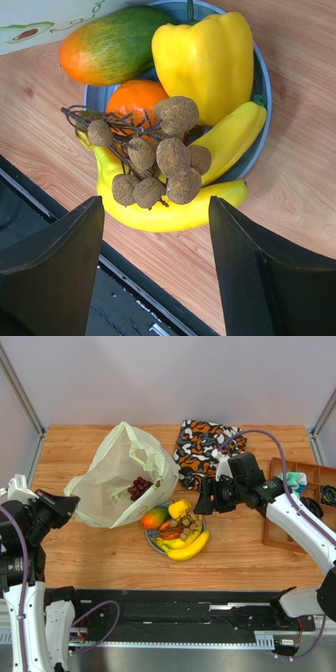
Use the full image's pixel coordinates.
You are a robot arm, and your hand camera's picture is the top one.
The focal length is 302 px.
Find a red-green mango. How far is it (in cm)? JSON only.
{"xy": [110, 46], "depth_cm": 26.5}
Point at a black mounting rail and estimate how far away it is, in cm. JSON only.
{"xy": [22, 191], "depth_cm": 46.6}
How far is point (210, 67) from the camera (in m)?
0.221
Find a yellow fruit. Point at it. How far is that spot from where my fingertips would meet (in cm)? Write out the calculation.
Where the fingertips would meet: at (154, 201), depth: about 14.9 cm
Yellow fruit: at (209, 59), depth: about 21.8 cm
Forward = object depth - fingertip depth = 21.8 - 14.9 = 6.9 cm
Right of the fingertips: about 3.9 cm
Down from the fingertips: about -9.5 cm
Distance = sqrt(forward^2 + right^2 + down^2) = sqrt(6.9^2 + 3.9^2 + (-9.5)^2) = 12.4 cm
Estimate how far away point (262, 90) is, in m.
0.266
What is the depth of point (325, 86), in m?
0.258
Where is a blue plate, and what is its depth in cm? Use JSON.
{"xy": [263, 90], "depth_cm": 26.3}
